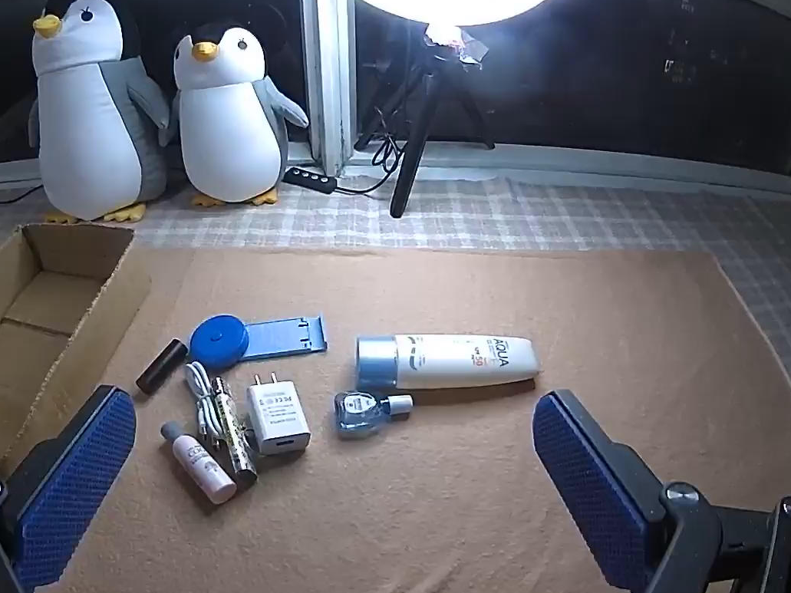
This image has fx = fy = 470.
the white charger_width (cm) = 3.6
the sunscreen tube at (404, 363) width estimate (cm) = 4.0
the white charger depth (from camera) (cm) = 30.2
